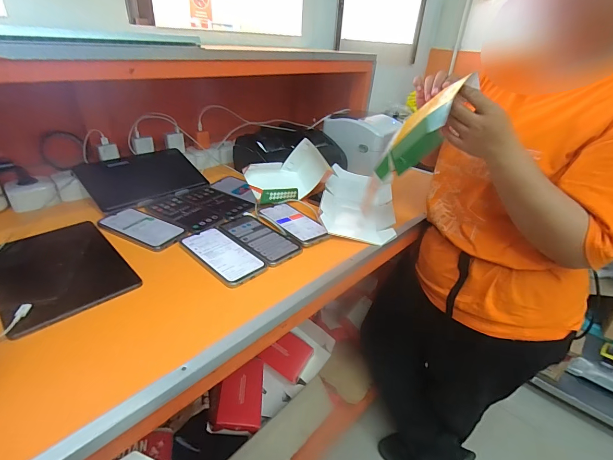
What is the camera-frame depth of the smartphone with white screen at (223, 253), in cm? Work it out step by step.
Edges: (193, 234), (251, 277)
Physical size parallel to the image plane ≈ 12.7 cm
Size in pixels = √((251 - 193)² + (277 - 234)²) = 72 px
Focal length ≈ 330 px
Distance from the camera = focal length · physical size / size in pixels = 330 · 12.7 / 72 = 58.2 cm
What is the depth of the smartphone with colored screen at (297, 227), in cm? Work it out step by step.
Edges: (268, 207), (321, 240)
Physical size parallel to the image plane ≈ 13.2 cm
Size in pixels = √((321 - 268)² + (240 - 207)²) = 62 px
Distance from the camera = focal length · physical size / size in pixels = 330 · 13.2 / 62 = 70.3 cm
